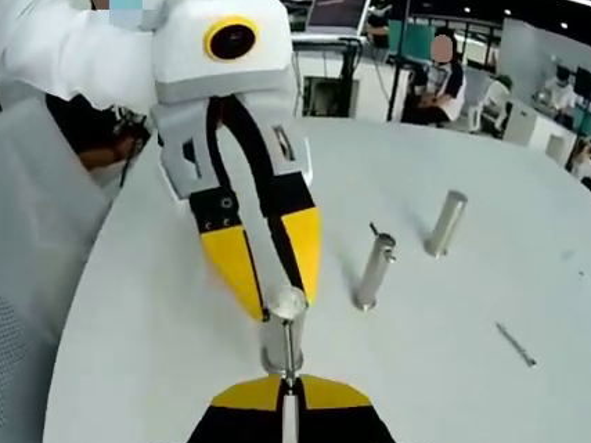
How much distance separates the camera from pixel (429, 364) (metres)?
0.171 m

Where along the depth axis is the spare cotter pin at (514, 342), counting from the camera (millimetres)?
182 mm

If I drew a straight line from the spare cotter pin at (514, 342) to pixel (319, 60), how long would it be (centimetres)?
199.4 cm

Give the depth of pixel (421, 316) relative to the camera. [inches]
8.1 in

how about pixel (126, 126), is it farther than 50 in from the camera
no

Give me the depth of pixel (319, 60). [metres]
1.779 m

